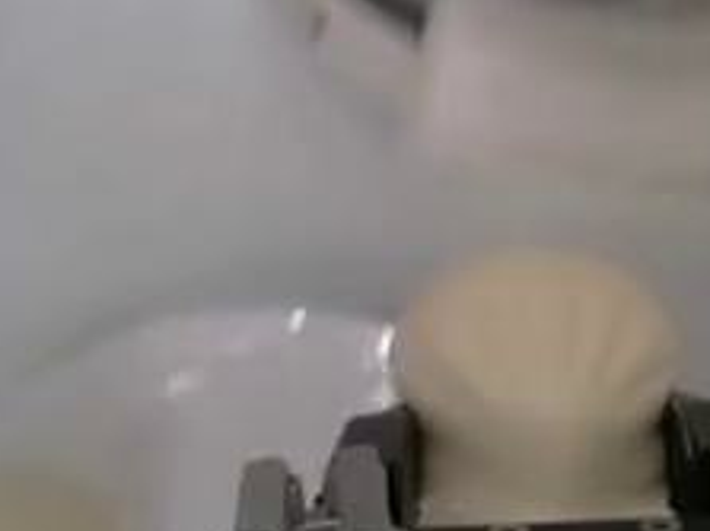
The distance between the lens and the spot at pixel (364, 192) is 471 millimeters.
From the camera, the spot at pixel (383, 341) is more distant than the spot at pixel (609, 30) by 167 millimeters.
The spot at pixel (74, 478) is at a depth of 439 millimeters.
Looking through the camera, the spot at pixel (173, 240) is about 467 millimeters away.
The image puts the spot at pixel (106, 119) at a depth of 473 millimeters.
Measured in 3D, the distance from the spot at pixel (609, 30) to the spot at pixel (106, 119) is 265 millimeters.
